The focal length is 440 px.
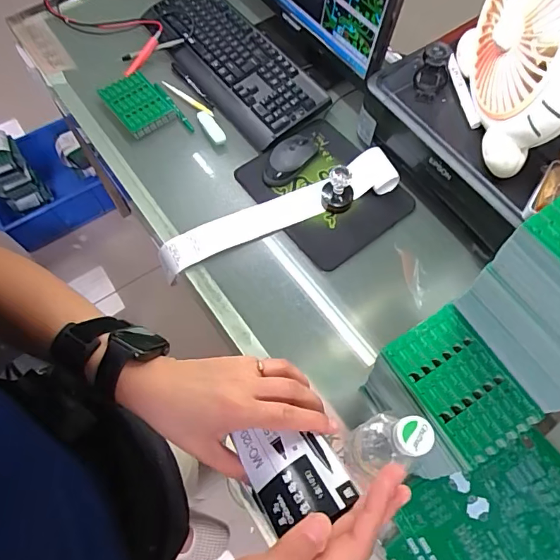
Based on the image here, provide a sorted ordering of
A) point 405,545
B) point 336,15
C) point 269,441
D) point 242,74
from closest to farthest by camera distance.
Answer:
point 269,441, point 405,545, point 336,15, point 242,74

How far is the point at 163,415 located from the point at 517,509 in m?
0.452

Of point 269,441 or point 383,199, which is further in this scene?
point 383,199

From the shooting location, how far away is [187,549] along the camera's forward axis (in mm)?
1106

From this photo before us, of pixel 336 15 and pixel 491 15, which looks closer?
pixel 491 15

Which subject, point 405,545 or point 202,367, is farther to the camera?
point 405,545

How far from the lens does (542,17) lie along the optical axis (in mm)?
487

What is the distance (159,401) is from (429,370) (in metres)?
0.251

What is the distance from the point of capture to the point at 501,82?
55.0 centimetres

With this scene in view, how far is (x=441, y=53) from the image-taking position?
0.650 m

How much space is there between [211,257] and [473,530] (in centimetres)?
50.0

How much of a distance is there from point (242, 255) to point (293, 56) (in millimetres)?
450

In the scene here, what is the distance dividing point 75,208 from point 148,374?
1405 mm

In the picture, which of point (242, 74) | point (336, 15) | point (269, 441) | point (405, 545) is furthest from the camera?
point (242, 74)

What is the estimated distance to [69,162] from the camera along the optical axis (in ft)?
5.330

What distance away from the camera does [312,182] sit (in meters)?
0.760

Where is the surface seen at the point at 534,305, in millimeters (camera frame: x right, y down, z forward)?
(200, 20, 349)

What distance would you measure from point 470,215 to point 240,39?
1.783 ft

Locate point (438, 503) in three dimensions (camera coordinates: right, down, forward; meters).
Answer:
(0.190, 0.268, 0.534)

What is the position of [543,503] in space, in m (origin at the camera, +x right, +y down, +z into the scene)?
(0.316, 0.269, 0.534)

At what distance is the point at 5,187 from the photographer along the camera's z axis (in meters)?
1.482

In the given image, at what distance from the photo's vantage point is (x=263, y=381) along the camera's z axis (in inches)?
14.20

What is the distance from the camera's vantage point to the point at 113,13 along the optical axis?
3.186 ft
